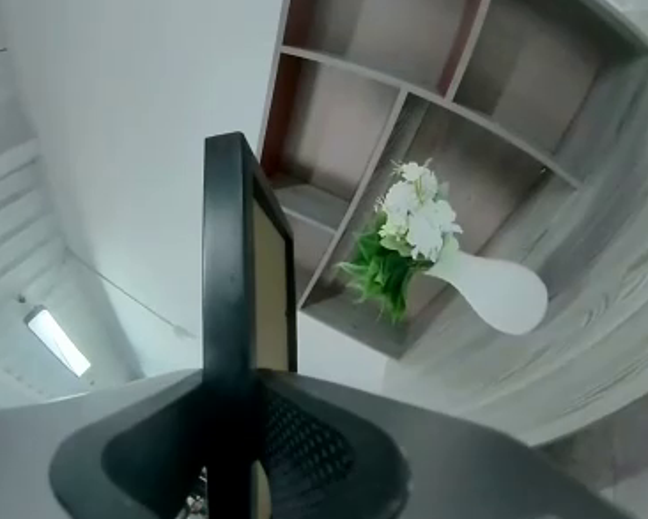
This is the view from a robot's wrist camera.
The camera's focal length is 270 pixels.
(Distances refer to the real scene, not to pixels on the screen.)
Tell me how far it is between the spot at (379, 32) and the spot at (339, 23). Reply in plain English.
approx 79 mm
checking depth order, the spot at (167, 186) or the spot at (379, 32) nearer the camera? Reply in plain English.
The spot at (379, 32) is closest.
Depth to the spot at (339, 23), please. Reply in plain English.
I'd estimate 419 mm.
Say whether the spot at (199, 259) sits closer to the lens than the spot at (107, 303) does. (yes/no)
Yes
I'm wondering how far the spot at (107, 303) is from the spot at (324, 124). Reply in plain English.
About 2428 mm apart.
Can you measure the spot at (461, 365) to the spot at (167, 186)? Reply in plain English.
I get 1001 mm.
